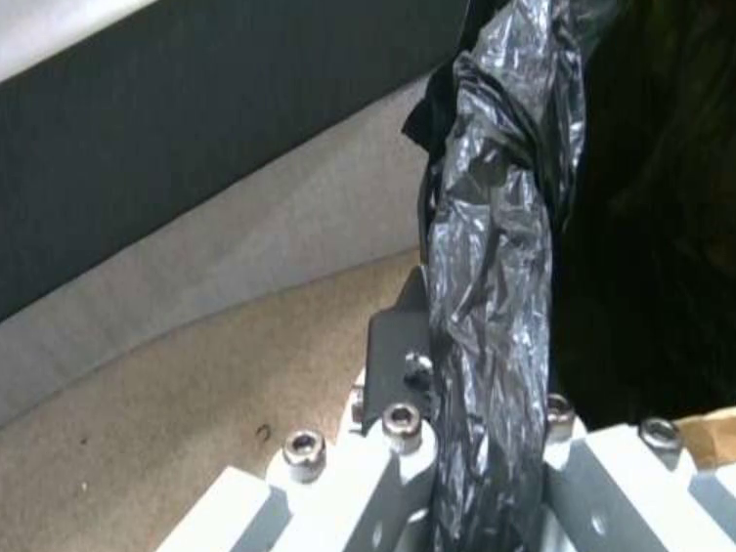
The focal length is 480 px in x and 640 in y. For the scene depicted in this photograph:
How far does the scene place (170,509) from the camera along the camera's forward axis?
0.460 meters

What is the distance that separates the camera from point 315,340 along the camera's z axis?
519mm

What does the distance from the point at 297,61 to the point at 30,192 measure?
194 mm

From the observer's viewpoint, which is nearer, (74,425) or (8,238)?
(8,238)

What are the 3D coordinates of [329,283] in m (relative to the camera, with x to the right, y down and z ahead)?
(-0.044, 0.007, 0.553)

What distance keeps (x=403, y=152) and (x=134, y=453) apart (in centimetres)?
37.0

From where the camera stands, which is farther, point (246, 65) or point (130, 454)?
point (130, 454)

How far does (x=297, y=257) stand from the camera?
52.2 centimetres

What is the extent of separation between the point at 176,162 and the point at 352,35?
0.498 ft

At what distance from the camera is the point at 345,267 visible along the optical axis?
1.796 ft

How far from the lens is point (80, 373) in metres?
0.564

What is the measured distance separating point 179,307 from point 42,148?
9.69 inches

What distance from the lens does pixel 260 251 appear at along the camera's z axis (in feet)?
1.651

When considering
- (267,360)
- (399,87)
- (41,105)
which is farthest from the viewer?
(267,360)

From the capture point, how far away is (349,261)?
1.783 ft

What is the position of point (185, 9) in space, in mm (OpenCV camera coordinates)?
(-114, -125, 302)

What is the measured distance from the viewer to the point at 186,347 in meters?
0.557

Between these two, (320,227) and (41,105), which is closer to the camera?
(41,105)

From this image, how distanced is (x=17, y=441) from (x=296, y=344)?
0.346m

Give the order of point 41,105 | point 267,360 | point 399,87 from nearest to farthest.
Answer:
point 41,105 < point 399,87 < point 267,360

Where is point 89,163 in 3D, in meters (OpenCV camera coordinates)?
(-0.190, -0.057, 0.327)

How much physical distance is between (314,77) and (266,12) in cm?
5.7

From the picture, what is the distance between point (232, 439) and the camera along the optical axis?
48.0 cm
